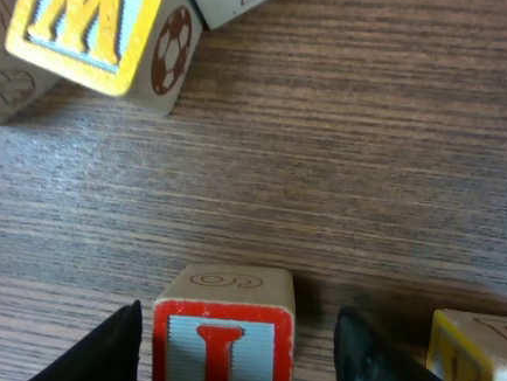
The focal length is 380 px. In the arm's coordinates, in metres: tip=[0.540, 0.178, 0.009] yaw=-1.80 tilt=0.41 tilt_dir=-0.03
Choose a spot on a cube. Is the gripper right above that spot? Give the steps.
Cube: at (224, 319)
Going straight down, the gripper lands at: (237, 324)
Gap right in the image: about -0.001 m
Gap up in the image: about 0.007 m
Image right, in the arm's axes = (cos(yaw), sin(yaw)) = (cos(-1.80), sin(-1.80)) = (-0.227, -0.974)
Image up, in the arm's axes = (-sin(yaw), cos(yaw)) = (0.974, -0.227)
Move = gap right * image right + gap up * image up = -0.001 * (-0.227, -0.974) + 0.007 * (0.974, -0.227) = (0.007, -0.001) m
Target = tip + move = (0.540, 0.178) + (0.007, -0.001) = (0.547, 0.177) m
Distance to move = sqrt(0.007^2 + (-0.001)^2) = 0.007 m
Lined up (within 0.02 m)? 0.007 < 0.02, so yes
